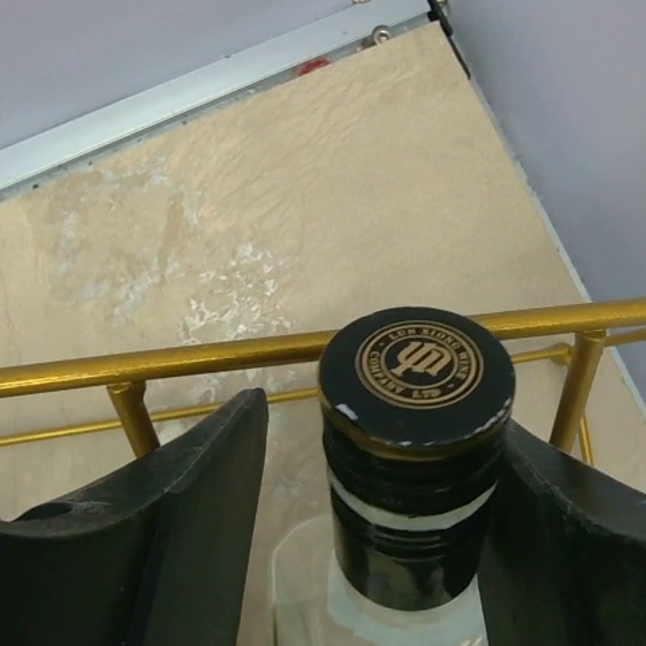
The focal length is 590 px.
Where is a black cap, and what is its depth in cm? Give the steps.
Location: (413, 370)
Edges: (319, 383), (514, 383)
Apparent size = 514 − 319 = 195 px
Physical size ≈ 2.8 cm
Depth = focal length × physical size / apparent size = 590 × 2.8 / 195 = 8.5 cm
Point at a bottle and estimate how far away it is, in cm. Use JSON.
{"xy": [374, 564], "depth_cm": 9.6}
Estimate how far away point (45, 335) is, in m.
0.298
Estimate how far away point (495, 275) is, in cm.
32.0
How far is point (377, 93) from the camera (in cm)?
32.8
